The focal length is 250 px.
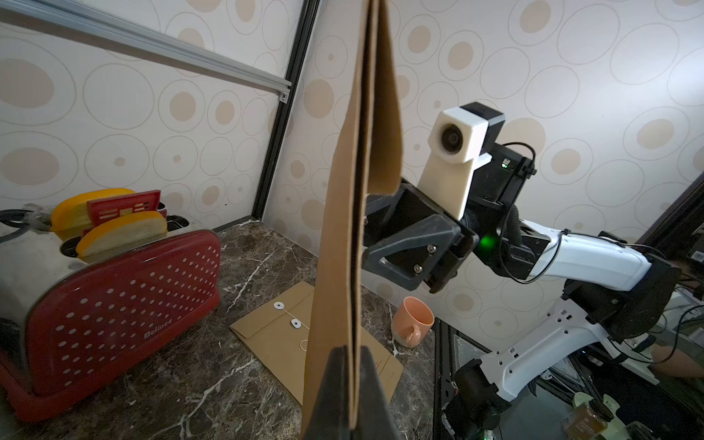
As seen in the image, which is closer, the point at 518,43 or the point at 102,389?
the point at 102,389

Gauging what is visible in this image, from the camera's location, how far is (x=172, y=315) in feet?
1.364

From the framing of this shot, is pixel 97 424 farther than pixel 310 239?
No

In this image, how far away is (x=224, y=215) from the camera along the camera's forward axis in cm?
80.3

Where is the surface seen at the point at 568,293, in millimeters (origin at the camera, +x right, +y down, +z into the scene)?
(362, 113, 405)

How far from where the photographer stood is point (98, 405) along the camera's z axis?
0.339 metres

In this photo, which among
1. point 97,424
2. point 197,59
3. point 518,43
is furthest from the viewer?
point 518,43

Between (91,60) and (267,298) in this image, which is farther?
(267,298)

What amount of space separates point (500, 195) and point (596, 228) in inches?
22.70

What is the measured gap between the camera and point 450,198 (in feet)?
0.721

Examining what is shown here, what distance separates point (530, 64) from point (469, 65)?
134 millimetres

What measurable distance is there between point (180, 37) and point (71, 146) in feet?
0.841

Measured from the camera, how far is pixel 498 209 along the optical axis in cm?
26.3

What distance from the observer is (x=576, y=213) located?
0.616 metres

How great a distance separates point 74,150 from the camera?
15.89 inches

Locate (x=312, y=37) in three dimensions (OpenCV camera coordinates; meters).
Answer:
(-0.109, -0.513, 0.739)

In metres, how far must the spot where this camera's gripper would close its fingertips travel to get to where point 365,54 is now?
0.096

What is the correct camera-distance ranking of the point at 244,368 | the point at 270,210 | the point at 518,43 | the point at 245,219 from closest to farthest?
the point at 244,368
the point at 518,43
the point at 245,219
the point at 270,210

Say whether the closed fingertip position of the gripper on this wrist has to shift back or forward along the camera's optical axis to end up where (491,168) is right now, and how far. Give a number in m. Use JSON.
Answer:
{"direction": "forward", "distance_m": 0.159}

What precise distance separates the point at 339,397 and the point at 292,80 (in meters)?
0.847

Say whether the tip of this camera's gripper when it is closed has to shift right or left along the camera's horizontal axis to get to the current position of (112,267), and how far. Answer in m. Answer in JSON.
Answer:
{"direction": "left", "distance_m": 0.295}

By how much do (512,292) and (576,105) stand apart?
18.64 inches

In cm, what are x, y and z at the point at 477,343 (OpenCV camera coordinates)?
(41.0, 36.7, 78.3)

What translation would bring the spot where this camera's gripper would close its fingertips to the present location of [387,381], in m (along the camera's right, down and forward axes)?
(0.084, 0.282, 0.447)

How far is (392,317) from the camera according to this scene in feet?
2.387

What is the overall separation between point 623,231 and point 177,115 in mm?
1062

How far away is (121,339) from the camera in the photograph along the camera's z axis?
13.65 inches
